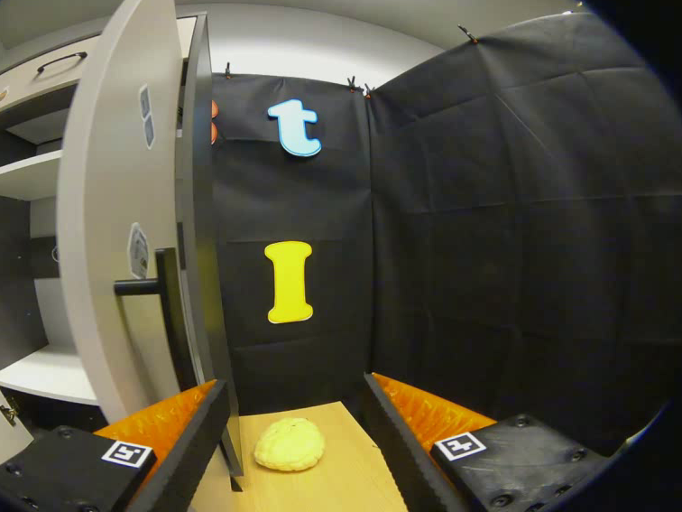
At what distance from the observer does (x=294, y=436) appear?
0.55m

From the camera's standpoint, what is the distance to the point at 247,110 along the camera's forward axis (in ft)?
3.05

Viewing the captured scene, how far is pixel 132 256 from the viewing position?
150 millimetres

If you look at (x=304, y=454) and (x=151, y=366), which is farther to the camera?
(x=304, y=454)

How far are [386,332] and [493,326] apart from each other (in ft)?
1.45

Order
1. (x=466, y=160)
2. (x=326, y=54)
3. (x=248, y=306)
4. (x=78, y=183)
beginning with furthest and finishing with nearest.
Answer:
1. (x=326, y=54)
2. (x=248, y=306)
3. (x=466, y=160)
4. (x=78, y=183)

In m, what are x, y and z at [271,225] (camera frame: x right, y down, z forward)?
(-0.239, -0.120, 0.969)

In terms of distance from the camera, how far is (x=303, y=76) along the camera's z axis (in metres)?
1.08

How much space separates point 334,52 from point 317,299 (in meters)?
1.44

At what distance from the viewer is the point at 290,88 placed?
1.01m

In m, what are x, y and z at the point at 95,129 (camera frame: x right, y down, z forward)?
(-0.113, -0.070, 0.087)

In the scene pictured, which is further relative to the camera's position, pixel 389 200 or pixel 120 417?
pixel 389 200

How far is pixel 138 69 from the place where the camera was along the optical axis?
130mm

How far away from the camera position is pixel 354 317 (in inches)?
43.13

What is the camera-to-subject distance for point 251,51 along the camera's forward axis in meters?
0.98

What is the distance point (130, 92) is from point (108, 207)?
9.7 cm

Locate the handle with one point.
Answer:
[170,303]

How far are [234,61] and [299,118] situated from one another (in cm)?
46.3
